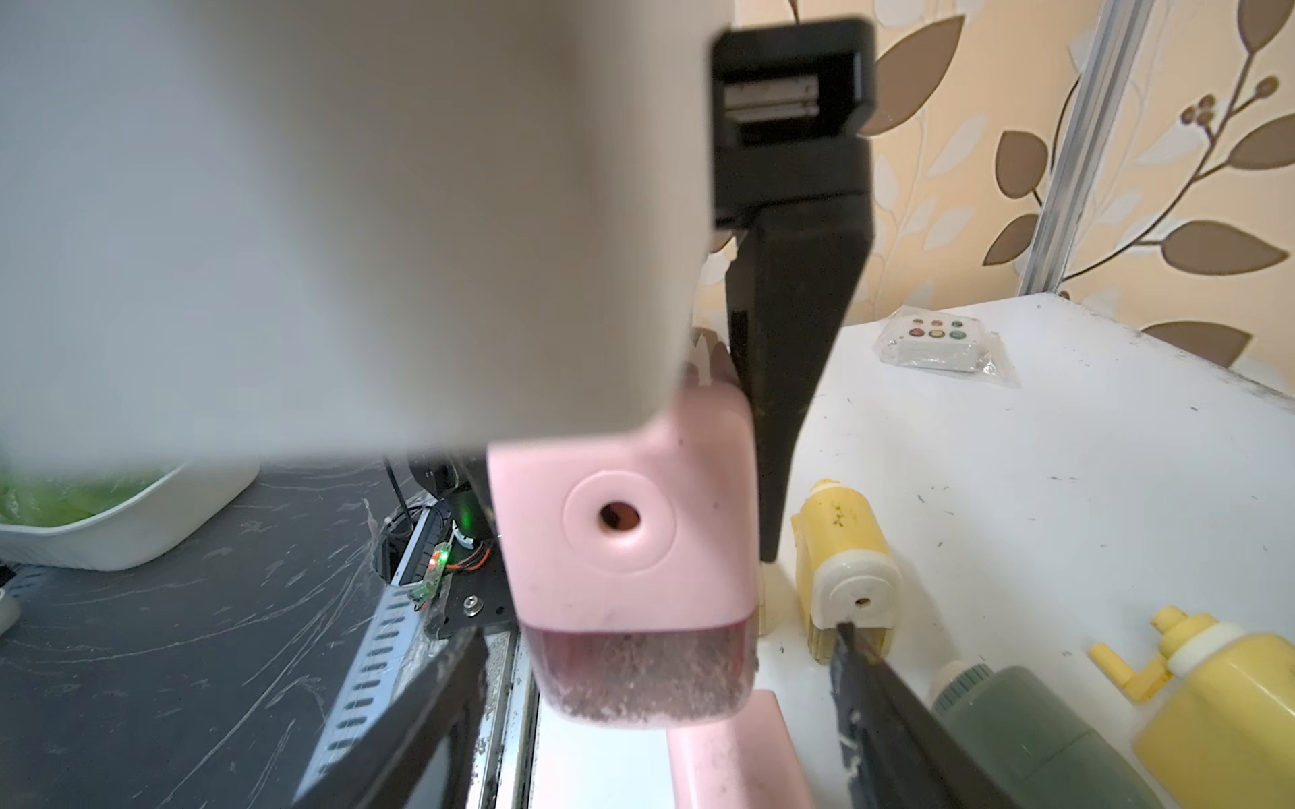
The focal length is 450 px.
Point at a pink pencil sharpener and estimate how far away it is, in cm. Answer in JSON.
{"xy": [627, 518], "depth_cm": 9.0}
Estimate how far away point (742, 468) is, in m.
0.087
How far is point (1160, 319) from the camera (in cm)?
54.0
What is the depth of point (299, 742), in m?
0.286
